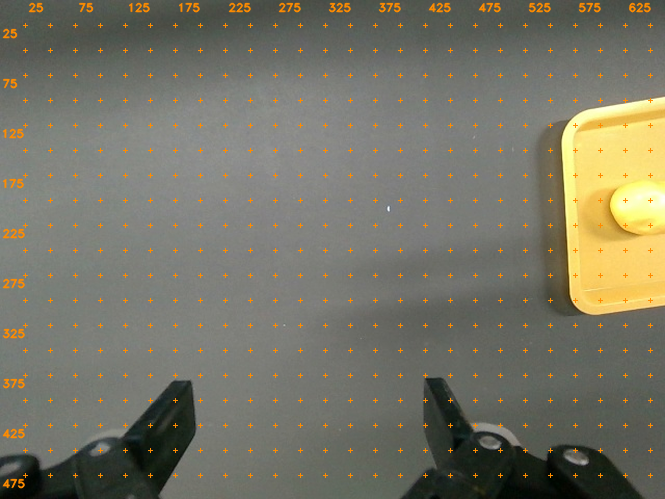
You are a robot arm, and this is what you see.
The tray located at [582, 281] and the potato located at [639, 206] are twelve centimetres apart.
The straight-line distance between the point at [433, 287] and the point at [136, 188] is forty-three centimetres.
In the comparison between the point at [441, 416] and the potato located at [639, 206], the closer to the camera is the point at [441, 416].
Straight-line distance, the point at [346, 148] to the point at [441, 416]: forty-five centimetres.
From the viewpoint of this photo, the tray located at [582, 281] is fifty-five centimetres away.
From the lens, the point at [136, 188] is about fifty-four centimetres away.
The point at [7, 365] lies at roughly fifty-nine centimetres from the camera.
